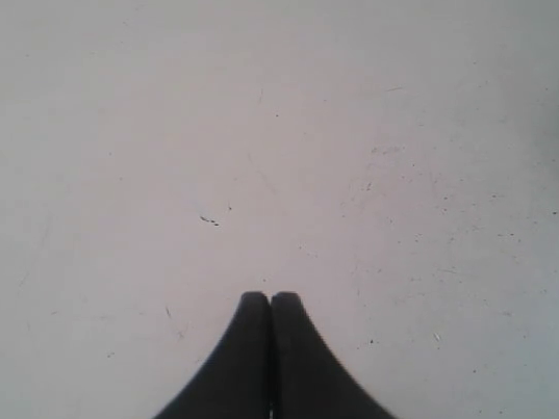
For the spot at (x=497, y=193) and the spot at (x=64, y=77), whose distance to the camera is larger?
spot at (x=64, y=77)

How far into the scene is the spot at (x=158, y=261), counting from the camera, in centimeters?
30.2

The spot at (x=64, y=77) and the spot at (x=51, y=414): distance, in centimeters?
33.5

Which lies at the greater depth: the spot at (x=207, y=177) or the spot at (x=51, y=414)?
spot at (x=207, y=177)

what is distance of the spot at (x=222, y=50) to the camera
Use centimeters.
50.0

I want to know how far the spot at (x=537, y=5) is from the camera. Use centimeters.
53.9

